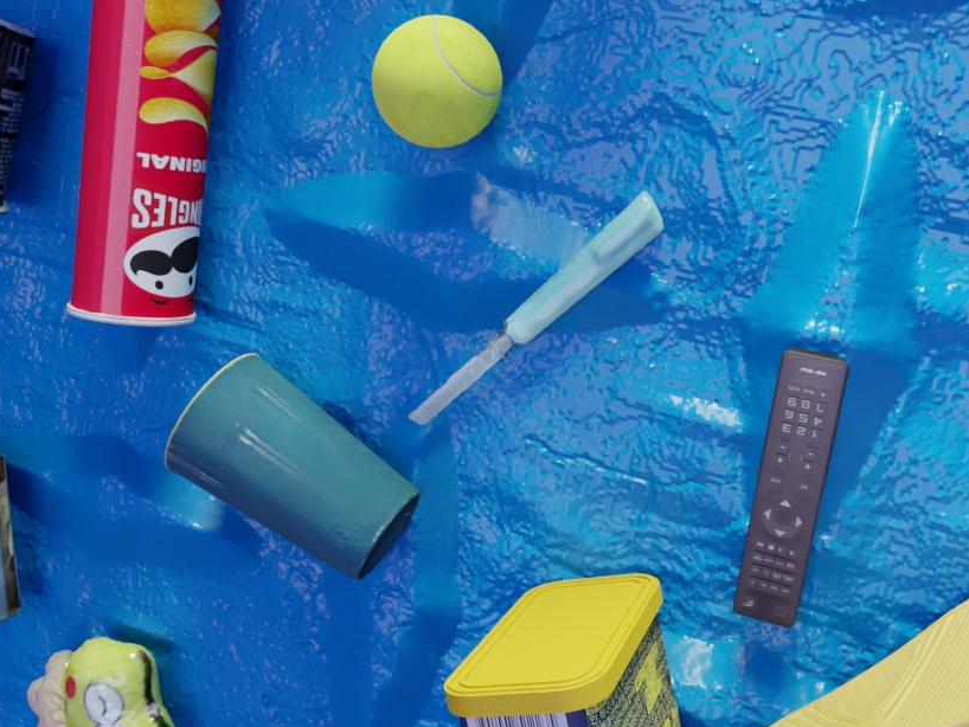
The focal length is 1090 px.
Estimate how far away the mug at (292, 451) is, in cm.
59.1
